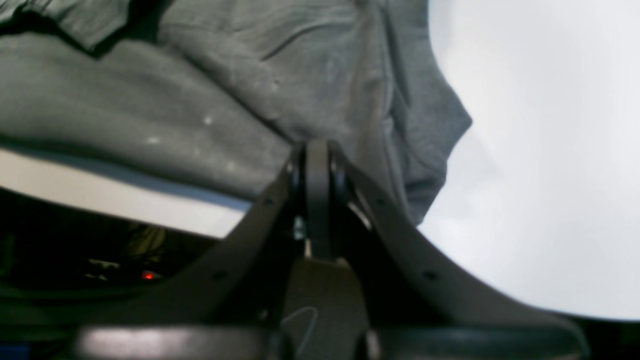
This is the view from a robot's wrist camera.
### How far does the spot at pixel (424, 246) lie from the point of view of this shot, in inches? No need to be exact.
3

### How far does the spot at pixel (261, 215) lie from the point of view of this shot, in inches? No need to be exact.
3

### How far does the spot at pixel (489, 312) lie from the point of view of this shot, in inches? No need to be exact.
2

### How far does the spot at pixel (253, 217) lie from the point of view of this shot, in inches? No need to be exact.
3

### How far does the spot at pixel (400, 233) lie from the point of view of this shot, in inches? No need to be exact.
3

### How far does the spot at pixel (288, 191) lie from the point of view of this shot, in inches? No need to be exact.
4

